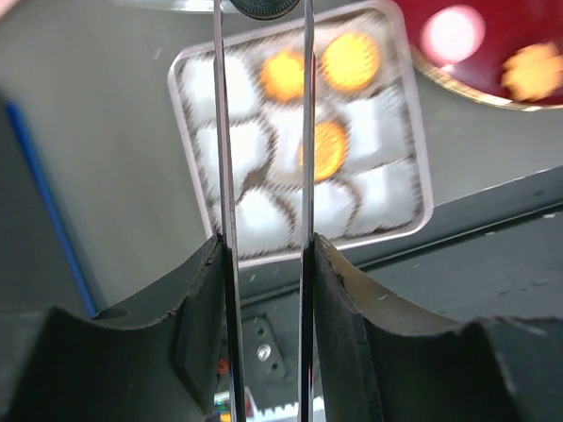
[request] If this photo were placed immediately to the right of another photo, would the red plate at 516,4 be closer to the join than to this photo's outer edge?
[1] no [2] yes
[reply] [1]
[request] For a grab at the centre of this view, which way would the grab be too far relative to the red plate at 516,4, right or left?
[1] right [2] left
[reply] [2]
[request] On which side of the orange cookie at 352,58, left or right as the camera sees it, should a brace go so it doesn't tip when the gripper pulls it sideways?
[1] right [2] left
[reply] [2]
